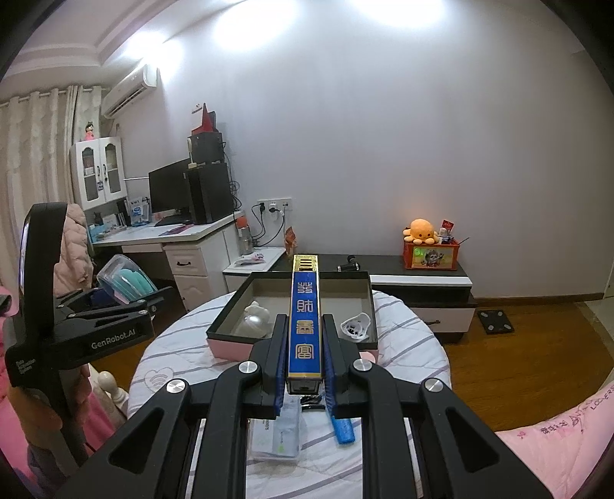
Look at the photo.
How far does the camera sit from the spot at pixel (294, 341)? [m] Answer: 0.095 meters
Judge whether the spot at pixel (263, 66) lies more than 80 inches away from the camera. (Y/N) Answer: N
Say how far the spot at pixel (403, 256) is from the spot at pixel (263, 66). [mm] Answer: 1606 millimeters
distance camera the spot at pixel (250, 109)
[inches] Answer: 52.8 inches
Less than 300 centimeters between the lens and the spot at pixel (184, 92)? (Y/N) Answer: Y
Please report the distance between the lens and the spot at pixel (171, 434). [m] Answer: 0.041 meters
